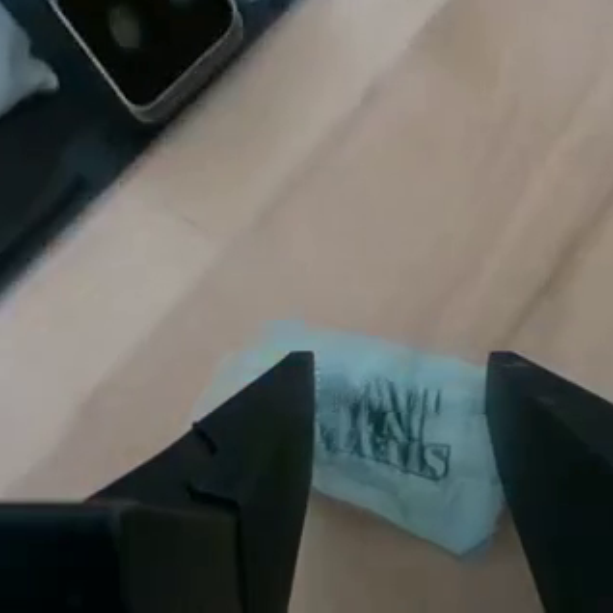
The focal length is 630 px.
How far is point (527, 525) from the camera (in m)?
0.089
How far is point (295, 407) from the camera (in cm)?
8.4
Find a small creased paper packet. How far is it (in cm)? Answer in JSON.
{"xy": [401, 430], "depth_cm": 11.6}
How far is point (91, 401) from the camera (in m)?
0.141
